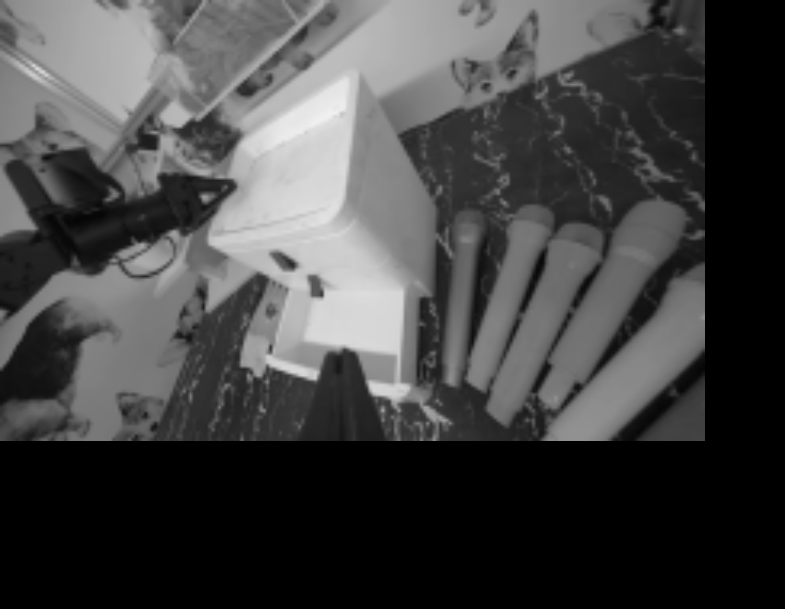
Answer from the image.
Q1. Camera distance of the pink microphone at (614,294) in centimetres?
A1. ~25.6 centimetres.

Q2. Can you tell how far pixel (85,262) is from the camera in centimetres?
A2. ~29.5 centimetres.

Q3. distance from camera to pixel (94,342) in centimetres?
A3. ~63.8 centimetres.

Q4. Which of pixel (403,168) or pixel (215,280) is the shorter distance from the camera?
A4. Pixel (403,168).

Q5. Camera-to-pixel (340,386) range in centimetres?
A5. ~7.3 centimetres.

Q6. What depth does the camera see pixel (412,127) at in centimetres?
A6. ~62.7 centimetres.

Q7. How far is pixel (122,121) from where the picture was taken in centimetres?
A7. ~75.9 centimetres.

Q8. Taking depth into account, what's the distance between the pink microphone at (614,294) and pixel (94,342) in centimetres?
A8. ~102.5 centimetres.

